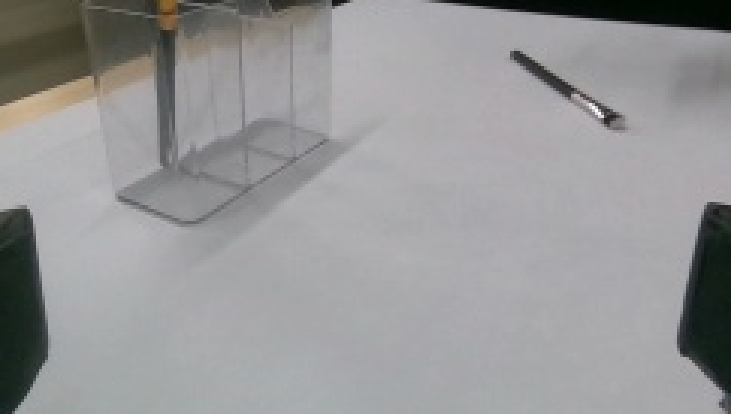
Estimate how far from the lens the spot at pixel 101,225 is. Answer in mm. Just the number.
307

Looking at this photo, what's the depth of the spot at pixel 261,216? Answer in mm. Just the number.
320

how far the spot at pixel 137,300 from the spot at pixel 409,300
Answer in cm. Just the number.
11.0

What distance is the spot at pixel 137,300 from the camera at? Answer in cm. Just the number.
25.9

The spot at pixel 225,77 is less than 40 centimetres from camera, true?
Yes

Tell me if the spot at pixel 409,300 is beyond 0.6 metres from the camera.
No

